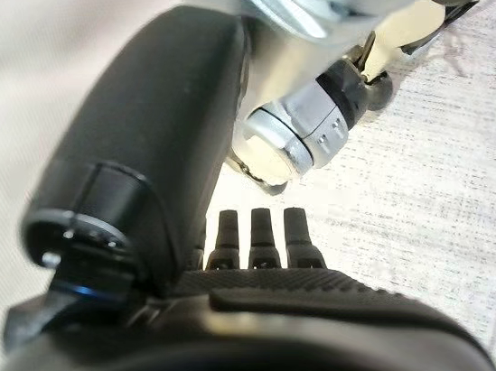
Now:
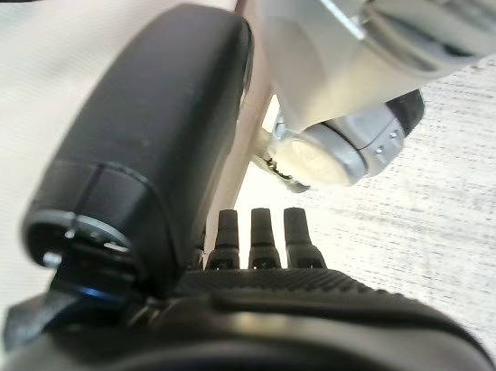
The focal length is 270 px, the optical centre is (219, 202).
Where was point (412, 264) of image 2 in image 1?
[380, 270]
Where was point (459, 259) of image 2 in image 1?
[425, 265]
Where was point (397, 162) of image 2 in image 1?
[367, 169]
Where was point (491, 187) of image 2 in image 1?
[457, 195]
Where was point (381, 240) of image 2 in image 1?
[351, 246]
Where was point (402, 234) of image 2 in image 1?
[371, 240]
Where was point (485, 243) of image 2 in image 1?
[450, 250]
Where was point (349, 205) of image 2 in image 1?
[320, 210]
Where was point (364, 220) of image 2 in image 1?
[335, 226]
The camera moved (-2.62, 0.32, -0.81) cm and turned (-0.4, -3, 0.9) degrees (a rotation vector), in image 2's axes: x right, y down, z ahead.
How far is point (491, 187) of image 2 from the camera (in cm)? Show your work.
In image 1: (457, 195)
Lens distortion: small
Corrected for the turn = (457, 195) rotated by (0.4, 3, -0.9) degrees = (483, 189)
Disparity in x = 483 − 491 = -8 px, too small to triangulate
Depth by eye ≈ 46.9 cm
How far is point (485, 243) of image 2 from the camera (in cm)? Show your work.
In image 1: (450, 250)
Lens distortion: small
Corrected for the turn = (450, 250) rotated by (0.4, 3, -0.9) degrees = (476, 246)
Disparity in x = 476 − 485 = -9 px, too small to triangulate
Depth by eye ≈ 46.4 cm
